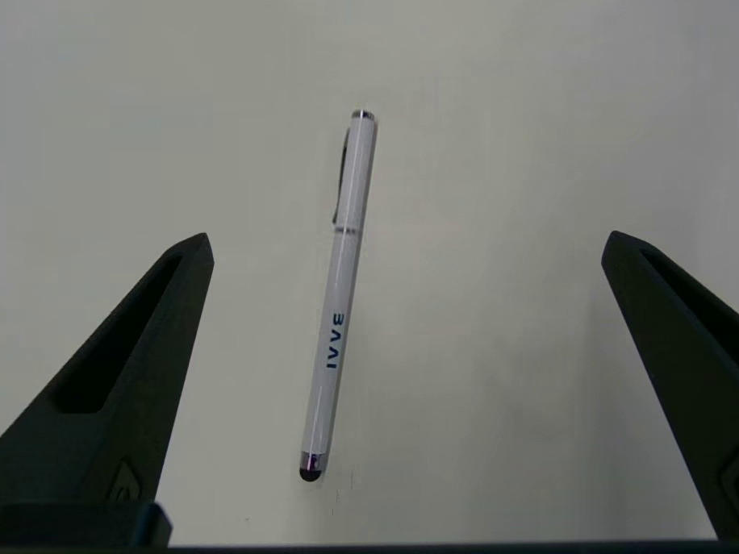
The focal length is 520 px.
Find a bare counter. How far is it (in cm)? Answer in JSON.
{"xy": [12, 94], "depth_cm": 24.5}
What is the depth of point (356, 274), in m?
0.203
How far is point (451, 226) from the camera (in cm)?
19.8
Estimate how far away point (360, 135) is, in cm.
20.4
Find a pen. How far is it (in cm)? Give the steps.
Location: (338, 296)
Endpoints: (312, 481), (364, 110)
Size in the image = √((364 − 312)² + (481 − 110)²) = 375 px
True size ≈ 14.2 cm
Distance from the camera = focal length × true size / size in the image = 520 × 14.2 / 375 = 19.7 cm
